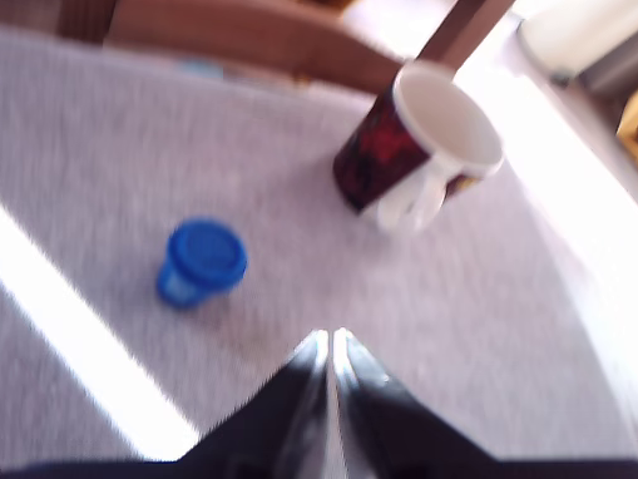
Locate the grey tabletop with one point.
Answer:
[53, 168]
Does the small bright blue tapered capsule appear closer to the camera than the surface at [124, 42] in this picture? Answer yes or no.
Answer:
Yes
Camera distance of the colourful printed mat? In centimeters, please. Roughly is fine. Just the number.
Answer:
Not found
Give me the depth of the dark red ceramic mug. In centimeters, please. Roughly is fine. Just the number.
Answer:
32
